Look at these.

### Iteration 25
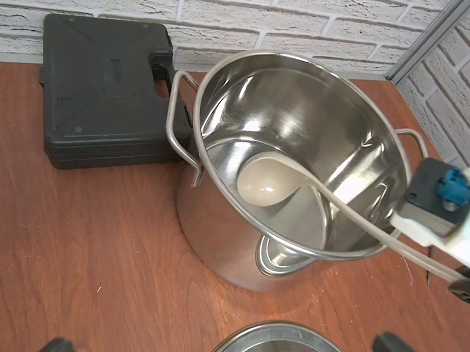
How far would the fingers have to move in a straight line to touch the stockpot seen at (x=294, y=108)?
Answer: My estimate: 15.7 inches.

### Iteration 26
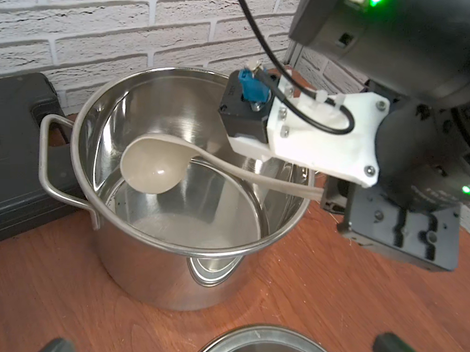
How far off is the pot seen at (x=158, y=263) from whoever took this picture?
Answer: Looks like 11.6 inches.
